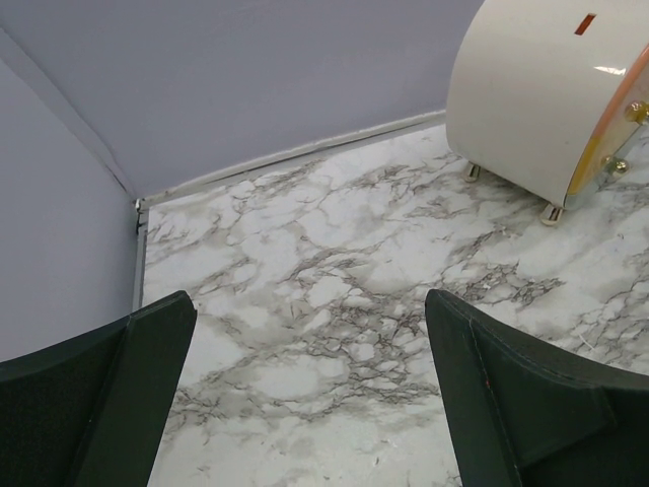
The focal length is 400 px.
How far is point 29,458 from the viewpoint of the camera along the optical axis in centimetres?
6.8

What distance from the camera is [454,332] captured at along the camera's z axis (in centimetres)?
11.5

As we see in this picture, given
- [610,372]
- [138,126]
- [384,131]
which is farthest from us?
[384,131]

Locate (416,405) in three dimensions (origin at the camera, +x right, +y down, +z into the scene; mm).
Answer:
(96, 171, 432)

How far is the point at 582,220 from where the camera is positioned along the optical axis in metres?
0.52

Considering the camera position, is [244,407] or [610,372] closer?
[610,372]

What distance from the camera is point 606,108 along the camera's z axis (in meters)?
0.35

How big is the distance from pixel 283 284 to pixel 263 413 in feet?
0.55

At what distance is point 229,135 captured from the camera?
2.163 feet

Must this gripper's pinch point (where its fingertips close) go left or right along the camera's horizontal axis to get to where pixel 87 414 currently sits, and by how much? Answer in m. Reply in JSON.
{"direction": "left", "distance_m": 0.044}

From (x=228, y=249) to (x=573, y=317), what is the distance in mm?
463

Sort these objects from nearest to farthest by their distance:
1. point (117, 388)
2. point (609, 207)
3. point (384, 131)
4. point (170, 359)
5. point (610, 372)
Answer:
1. point (610, 372)
2. point (117, 388)
3. point (170, 359)
4. point (609, 207)
5. point (384, 131)

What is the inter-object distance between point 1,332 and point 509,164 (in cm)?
56.8

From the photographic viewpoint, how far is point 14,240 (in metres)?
0.42

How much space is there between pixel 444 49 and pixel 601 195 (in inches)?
12.47

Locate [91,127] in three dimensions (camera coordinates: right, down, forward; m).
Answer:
(-0.360, -0.185, 0.599)

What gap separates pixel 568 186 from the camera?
0.42 metres

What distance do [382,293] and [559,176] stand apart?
241 millimetres

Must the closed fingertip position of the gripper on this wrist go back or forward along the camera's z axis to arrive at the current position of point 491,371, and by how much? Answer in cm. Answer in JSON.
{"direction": "back", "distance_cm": 5.8}

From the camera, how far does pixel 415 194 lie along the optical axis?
595mm

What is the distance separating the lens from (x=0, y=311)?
38.2 centimetres

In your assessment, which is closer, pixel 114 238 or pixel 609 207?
pixel 609 207

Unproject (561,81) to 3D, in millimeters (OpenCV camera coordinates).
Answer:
(221, -159, 373)

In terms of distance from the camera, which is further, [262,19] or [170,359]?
[262,19]

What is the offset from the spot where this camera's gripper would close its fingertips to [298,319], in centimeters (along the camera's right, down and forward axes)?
(-3.1, 7.2, 36.5)

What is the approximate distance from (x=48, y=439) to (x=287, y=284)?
0.47 metres

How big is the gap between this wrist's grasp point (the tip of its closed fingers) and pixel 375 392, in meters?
0.34
